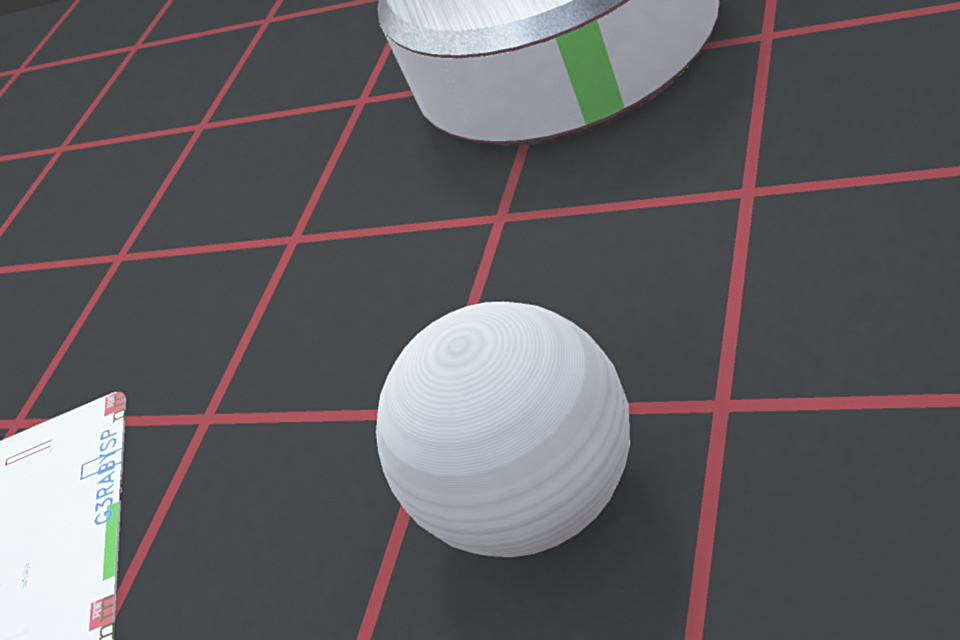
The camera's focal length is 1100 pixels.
> When you look at this photo, can you tell me which of the two, the point at (514, 132) or the point at (487, 523), is positioned farther away from the camera that took it?
The point at (514, 132).
> what is distance between the point at (714, 505) and the ball at (503, 429)
45 millimeters.
> What's the depth to the point at (463, 356)?
171 millimeters.
> What's the camera depth reading for the point at (714, 505)?
188 millimeters.
> Please report the distance between the lens and the point at (423, 115).
305 millimeters.
> Report the depth value at the ball at (503, 429).
166 millimeters.
> how far away is the point at (487, 523) from the point at (423, 115)
162 millimeters.
> what is distance of the point at (820, 598) to the camera
170 millimeters.
